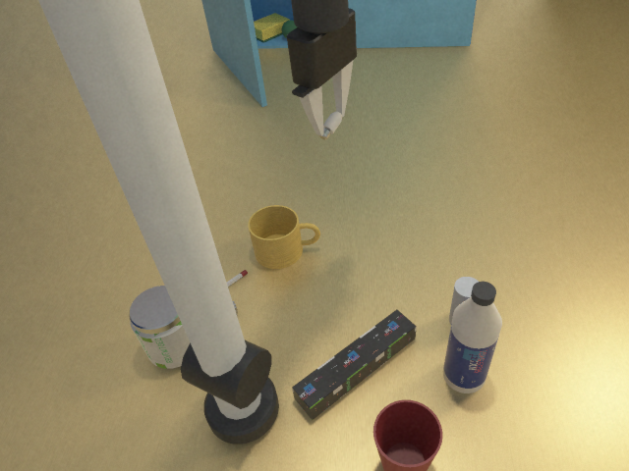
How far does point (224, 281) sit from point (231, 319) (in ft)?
0.180

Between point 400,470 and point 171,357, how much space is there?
38.8 cm

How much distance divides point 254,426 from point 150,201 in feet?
1.336

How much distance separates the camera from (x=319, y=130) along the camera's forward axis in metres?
0.719

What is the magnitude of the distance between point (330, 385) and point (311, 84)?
420mm

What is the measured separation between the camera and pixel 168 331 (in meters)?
0.788

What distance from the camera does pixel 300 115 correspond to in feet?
4.397

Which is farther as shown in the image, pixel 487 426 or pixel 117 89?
pixel 487 426

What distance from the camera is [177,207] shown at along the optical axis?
47.0 cm

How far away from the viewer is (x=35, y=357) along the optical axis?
35.03 inches

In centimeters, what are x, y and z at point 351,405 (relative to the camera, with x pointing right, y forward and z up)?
(5.5, 77.8, -25.3)

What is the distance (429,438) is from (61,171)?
1.007 meters

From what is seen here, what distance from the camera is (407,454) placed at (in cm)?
71.6

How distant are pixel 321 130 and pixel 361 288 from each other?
0.325 metres

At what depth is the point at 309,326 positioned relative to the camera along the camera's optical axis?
2.903 ft

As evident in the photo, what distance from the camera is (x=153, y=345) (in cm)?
80.0

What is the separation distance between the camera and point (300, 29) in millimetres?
627

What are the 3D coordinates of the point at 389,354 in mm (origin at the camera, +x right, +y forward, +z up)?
(118, 817, -187)

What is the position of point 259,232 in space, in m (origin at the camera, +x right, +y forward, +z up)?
(-0.103, 1.013, 0.007)
